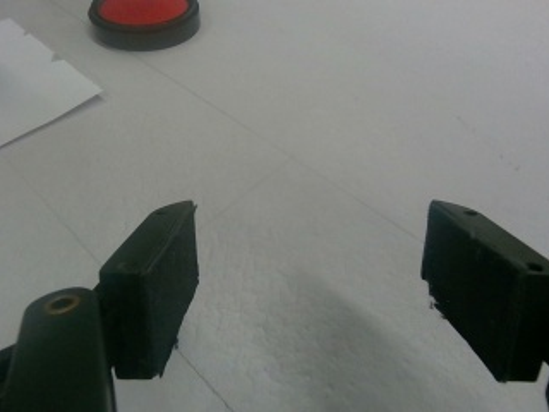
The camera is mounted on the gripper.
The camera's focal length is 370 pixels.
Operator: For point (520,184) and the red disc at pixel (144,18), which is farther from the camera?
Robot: The red disc at pixel (144,18), it's more distant.
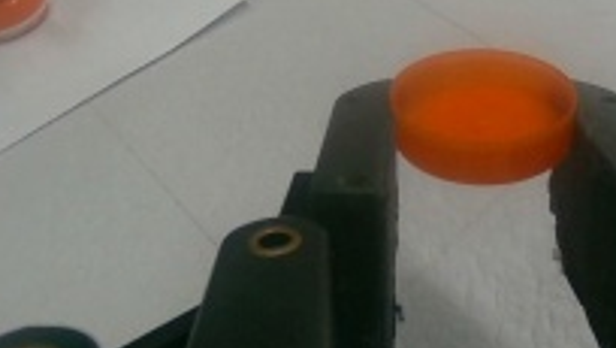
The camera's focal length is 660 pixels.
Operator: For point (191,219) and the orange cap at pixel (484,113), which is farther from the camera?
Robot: Point (191,219), it's more distant.
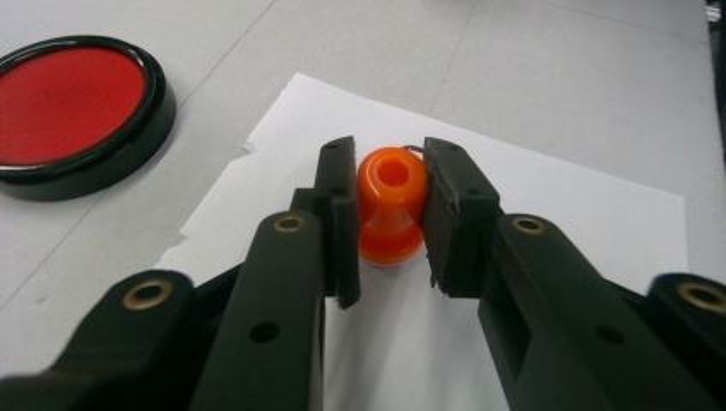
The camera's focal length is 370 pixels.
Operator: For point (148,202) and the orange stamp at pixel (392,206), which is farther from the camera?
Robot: Point (148,202), it's more distant.
